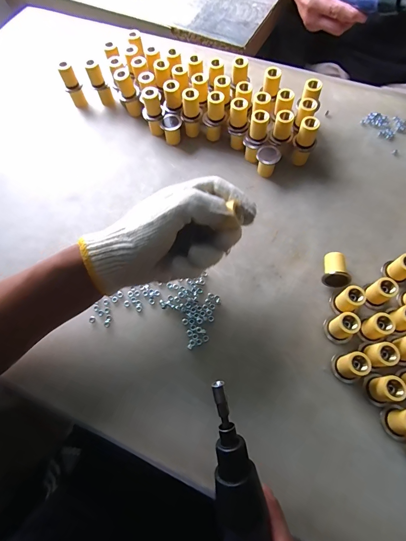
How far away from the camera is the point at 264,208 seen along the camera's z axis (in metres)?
0.401

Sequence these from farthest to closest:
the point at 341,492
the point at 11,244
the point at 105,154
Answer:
the point at 105,154 → the point at 11,244 → the point at 341,492

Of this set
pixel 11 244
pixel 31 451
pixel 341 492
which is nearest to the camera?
pixel 341 492

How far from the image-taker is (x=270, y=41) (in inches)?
49.51

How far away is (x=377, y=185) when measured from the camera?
1.342 feet

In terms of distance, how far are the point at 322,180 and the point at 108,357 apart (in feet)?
1.157

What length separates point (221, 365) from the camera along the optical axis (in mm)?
324

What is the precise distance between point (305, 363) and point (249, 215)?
0.551 ft

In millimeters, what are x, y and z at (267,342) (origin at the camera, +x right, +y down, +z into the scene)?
(70, 78, 333)

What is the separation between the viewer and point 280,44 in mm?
1264

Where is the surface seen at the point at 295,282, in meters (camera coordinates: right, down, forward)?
(0.109, 0.014, 0.361)

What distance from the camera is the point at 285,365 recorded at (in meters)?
0.324

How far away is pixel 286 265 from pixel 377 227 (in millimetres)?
128

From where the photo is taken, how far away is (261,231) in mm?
389

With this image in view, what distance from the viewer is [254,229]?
389 mm

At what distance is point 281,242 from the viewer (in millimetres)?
383

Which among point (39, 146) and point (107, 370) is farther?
point (39, 146)

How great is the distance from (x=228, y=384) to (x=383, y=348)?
0.157 meters

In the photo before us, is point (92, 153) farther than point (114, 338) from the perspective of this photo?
Yes

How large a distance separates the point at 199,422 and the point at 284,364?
0.344 ft

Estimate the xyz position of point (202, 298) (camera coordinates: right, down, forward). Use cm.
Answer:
(0.0, 3.3, 35.0)

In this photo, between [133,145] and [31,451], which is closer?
[133,145]

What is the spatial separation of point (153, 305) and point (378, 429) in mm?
257
